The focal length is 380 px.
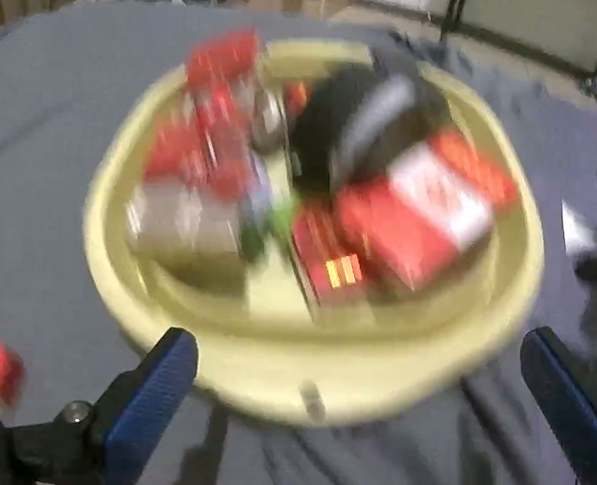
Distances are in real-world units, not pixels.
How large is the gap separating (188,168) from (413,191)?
11.2 cm

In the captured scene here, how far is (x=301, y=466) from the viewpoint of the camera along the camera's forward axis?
0.15 m

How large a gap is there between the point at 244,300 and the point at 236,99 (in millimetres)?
114

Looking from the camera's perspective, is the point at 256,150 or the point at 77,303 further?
the point at 256,150

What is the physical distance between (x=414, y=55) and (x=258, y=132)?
0.739 feet

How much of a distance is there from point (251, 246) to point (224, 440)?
0.10 meters

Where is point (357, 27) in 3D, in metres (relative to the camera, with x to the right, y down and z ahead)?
(0.062, -0.253, 0.393)

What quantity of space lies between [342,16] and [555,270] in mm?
1840

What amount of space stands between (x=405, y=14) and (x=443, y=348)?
2061 millimetres

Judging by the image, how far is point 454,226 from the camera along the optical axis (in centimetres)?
16.8

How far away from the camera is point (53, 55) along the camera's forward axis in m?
0.33

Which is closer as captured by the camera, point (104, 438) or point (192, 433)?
point (104, 438)

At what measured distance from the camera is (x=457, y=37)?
1611mm

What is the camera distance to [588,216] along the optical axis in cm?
24.1

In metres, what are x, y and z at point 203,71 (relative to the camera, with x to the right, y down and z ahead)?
(-0.067, -0.113, 0.233)

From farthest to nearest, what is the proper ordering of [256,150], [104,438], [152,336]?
[256,150] > [152,336] > [104,438]

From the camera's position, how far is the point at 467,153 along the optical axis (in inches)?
7.55

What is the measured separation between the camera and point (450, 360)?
0.461 feet

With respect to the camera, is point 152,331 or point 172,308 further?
point 172,308

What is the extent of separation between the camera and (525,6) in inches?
55.27

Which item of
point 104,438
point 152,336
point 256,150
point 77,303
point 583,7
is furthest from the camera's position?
point 583,7

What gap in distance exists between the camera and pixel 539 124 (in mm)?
308

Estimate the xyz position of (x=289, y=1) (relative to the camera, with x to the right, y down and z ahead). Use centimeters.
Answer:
(-8.0, -111.7, 152.8)
